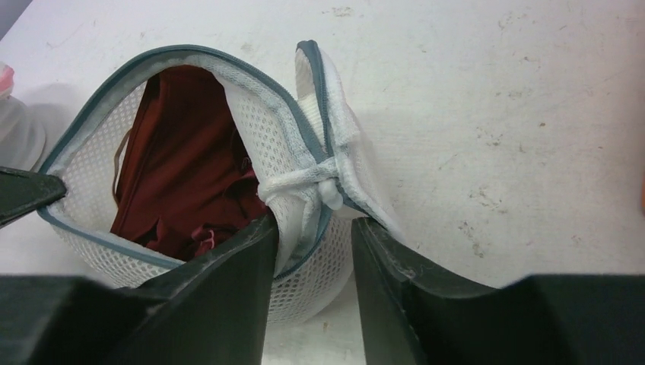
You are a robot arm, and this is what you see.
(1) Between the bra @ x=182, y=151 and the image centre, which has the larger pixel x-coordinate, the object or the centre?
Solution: The centre
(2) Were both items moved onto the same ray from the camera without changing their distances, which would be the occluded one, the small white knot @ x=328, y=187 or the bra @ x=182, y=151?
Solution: The bra
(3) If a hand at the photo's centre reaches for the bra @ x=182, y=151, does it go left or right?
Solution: Left
